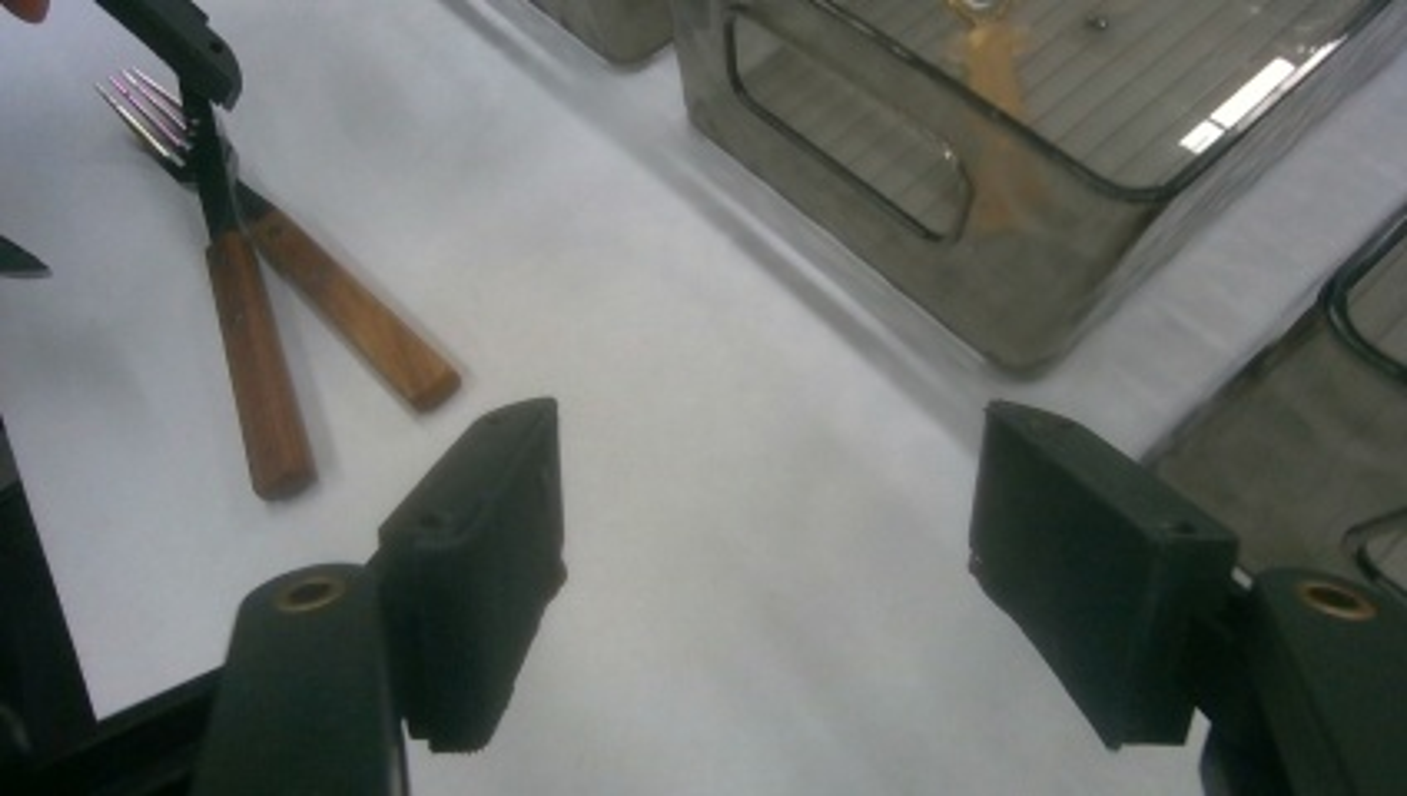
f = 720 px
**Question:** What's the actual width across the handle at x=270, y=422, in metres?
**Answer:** 0.015 m

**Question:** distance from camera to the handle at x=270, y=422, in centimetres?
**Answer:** 20.6 cm

